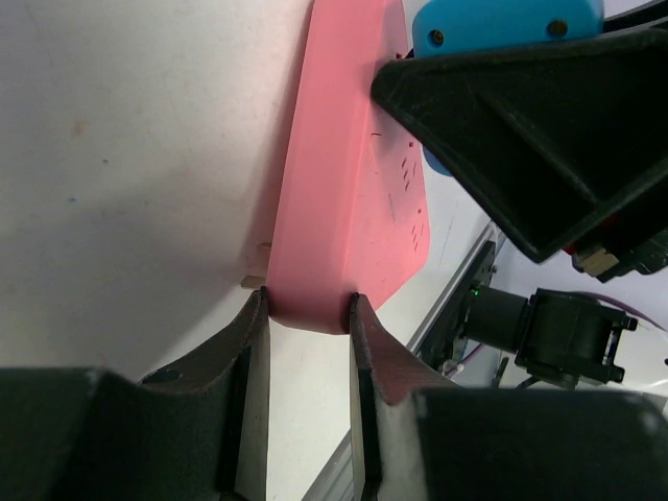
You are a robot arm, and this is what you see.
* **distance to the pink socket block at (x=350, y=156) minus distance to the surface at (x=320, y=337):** -3.5 in
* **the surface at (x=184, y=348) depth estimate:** 5.9 in
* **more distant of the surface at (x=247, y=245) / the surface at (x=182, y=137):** The surface at (x=247, y=245)
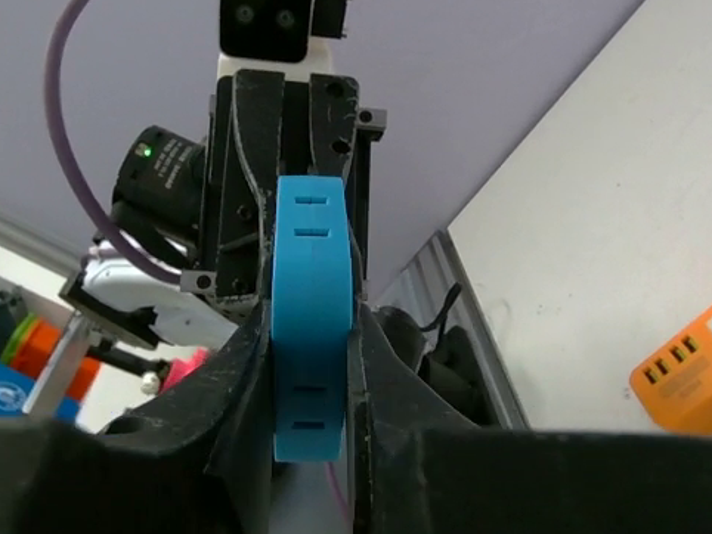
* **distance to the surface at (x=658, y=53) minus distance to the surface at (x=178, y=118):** -3.6 in
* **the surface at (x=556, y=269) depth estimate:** 22.2 in
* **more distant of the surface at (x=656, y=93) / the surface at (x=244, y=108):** The surface at (x=656, y=93)
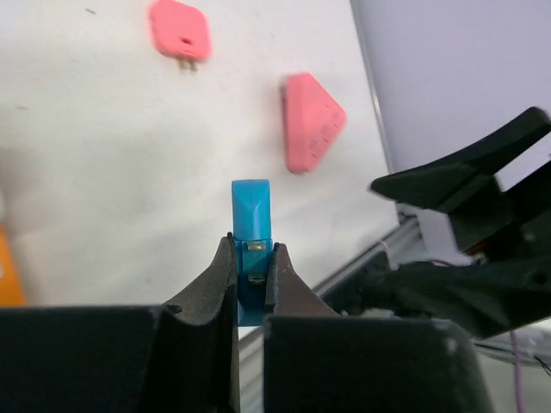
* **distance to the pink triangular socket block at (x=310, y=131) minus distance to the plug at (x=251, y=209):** 13.2 in
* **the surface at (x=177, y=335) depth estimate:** 1.5 in
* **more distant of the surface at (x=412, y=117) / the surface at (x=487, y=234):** The surface at (x=412, y=117)
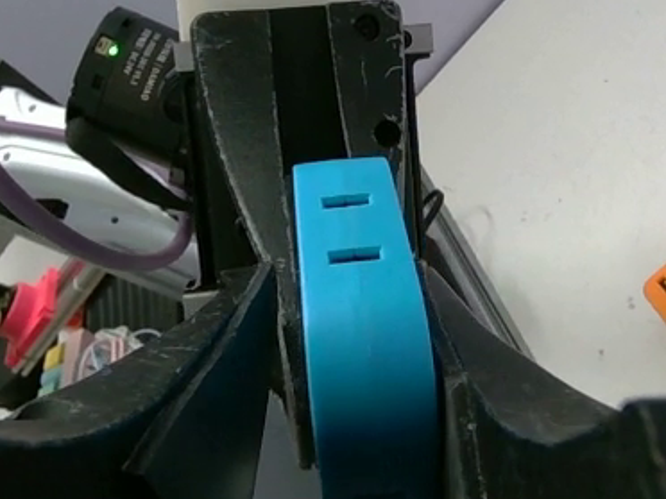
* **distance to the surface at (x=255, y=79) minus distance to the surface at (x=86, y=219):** -12.2 in
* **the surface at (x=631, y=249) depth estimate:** 20.0 in
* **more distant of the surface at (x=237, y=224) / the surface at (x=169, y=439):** The surface at (x=237, y=224)
